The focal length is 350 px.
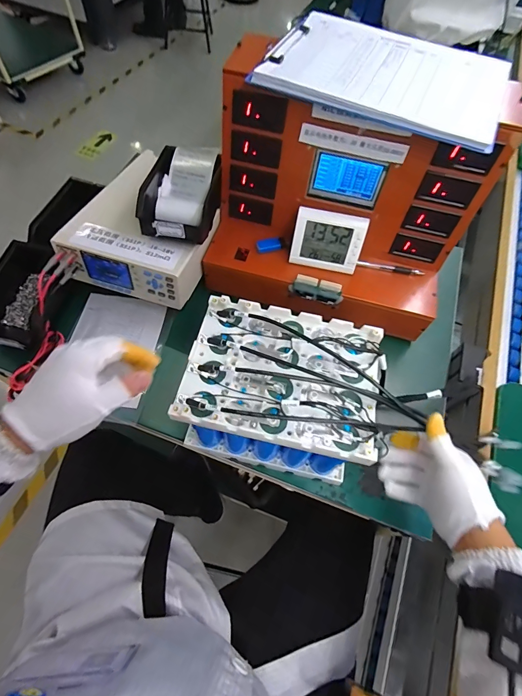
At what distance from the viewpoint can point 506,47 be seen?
1299 millimetres

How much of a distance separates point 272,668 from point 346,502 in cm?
22.0

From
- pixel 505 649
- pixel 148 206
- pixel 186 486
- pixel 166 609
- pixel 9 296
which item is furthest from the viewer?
pixel 186 486

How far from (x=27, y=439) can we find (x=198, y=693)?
251 millimetres

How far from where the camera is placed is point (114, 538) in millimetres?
542

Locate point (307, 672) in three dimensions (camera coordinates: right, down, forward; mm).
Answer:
(59, 410, 436)

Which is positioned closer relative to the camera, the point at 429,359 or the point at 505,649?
the point at 505,649

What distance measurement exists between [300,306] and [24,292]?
506 mm

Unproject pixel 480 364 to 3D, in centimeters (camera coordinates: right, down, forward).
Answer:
(35.8, 2.6, 57.1)

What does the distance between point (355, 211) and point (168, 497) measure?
771mm

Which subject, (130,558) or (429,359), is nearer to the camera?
(130,558)

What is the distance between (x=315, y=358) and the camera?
0.446 m

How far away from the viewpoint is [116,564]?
19.60 inches

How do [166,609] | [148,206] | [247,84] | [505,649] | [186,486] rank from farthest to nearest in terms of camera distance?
[186,486]
[148,206]
[247,84]
[166,609]
[505,649]

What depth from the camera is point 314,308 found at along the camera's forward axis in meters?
0.608

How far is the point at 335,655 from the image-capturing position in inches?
18.28

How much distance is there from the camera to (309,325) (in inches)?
18.56

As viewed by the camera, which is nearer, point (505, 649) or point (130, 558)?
point (505, 649)

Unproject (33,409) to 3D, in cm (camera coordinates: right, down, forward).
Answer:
(-19.4, 5.2, 29.4)

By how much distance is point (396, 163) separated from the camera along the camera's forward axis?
505mm

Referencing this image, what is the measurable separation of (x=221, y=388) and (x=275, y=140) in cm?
38.0

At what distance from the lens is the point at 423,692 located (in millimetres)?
425

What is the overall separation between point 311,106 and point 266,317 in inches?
11.60
